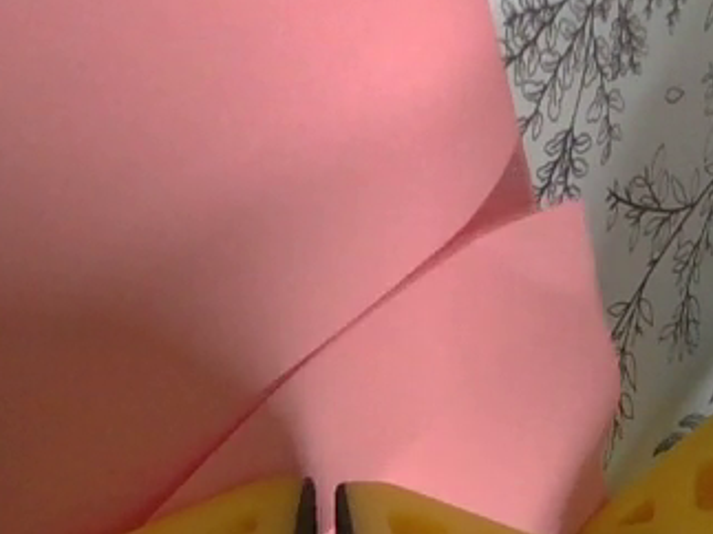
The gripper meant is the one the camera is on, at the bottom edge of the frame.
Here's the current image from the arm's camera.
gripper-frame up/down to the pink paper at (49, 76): 5.0 cm up
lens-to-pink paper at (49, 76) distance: 7.2 cm
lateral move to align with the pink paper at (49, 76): 2.4 cm left
